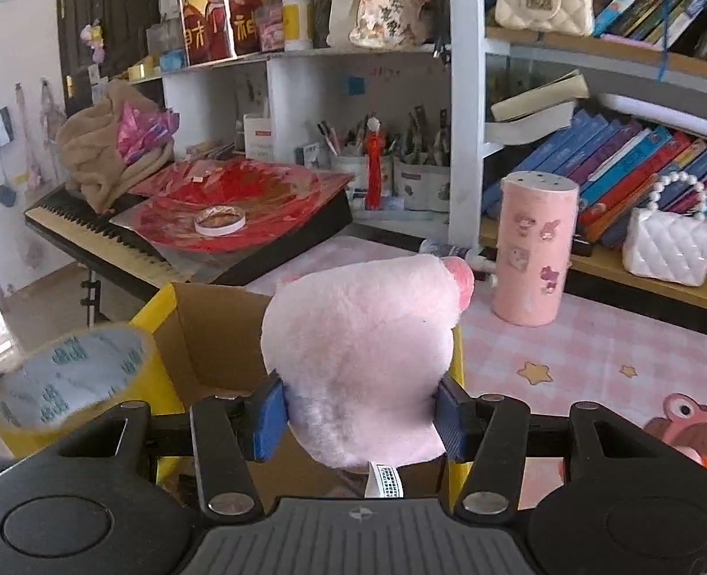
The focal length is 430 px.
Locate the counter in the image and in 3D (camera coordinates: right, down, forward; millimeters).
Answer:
(634, 354), at (313, 77, 406)

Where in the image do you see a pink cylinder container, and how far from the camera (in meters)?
(533, 250), 0.425 meters

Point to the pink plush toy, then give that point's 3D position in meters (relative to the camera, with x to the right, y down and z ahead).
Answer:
(362,348), at (0.002, 0.017, 0.116)

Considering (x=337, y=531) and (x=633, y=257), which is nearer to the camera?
(x=337, y=531)

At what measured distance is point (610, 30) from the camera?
0.402 m

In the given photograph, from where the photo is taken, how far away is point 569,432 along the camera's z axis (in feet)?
0.260

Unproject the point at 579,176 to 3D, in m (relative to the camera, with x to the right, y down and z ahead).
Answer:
(0.317, -0.153, 0.533)

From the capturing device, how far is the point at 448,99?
78.6 centimetres

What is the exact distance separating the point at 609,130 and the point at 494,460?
58.0cm

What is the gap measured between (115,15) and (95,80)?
1.246 ft

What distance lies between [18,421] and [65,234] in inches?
32.52

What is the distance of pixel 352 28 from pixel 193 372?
1.494 ft

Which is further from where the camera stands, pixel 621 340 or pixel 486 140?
pixel 486 140

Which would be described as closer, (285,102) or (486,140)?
(486,140)

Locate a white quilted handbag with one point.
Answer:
(669,244)

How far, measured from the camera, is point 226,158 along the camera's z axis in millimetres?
968

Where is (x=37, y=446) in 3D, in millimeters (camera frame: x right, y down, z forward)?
(-111, 57, 115)

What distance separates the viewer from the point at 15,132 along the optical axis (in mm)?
1699

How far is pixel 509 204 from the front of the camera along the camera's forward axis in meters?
0.426

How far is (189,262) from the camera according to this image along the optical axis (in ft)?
1.793

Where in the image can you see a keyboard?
(102, 233)

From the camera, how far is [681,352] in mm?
397
